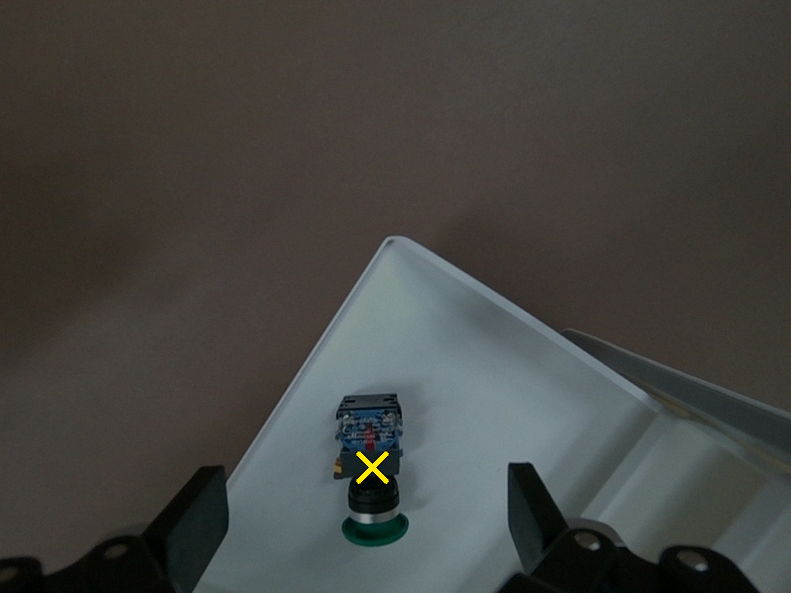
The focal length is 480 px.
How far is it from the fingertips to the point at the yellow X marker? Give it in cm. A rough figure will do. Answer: 10
